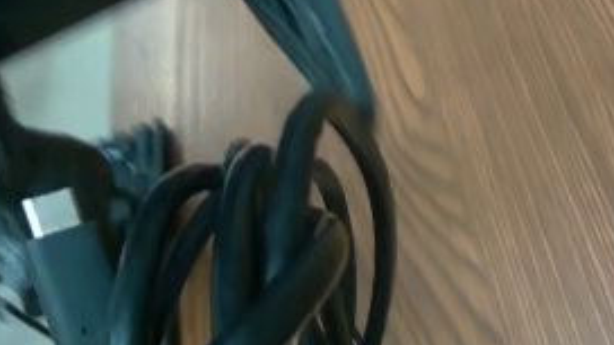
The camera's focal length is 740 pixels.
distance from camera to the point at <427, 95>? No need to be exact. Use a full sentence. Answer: Measured from the camera, the point at <427, 95> is 53 centimetres away.
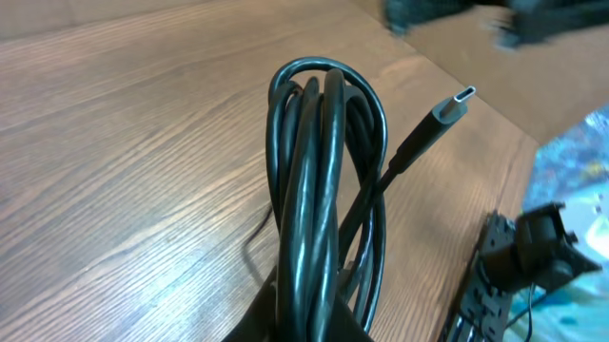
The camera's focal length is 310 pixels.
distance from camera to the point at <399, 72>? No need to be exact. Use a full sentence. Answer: Measured from the camera, the point at <399, 72> is 80 centimetres away.
